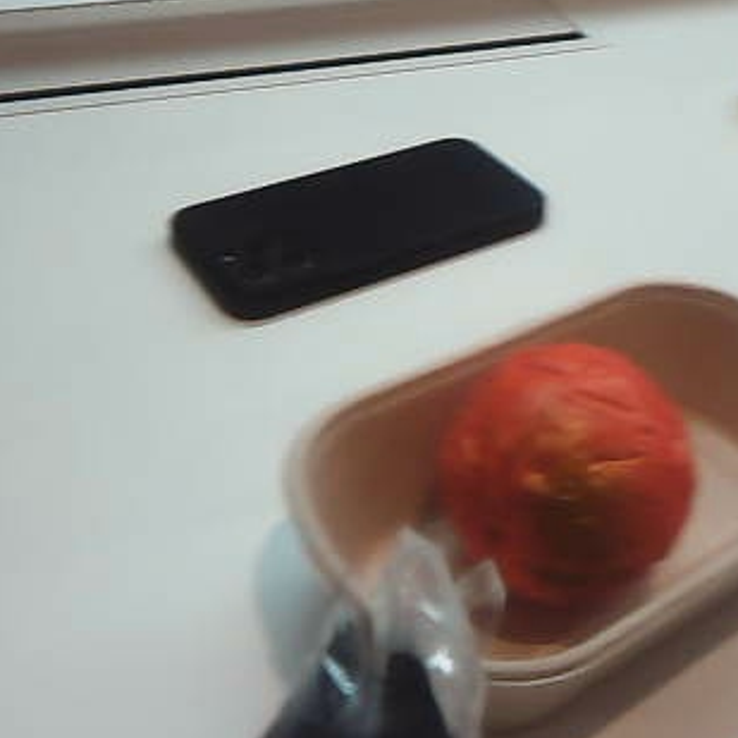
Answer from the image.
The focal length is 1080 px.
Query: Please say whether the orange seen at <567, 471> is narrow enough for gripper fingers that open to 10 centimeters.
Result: yes
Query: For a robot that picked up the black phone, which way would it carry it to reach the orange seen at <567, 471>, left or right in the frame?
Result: right
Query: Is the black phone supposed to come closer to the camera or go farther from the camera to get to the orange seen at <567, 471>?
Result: closer
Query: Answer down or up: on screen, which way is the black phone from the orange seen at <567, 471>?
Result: up
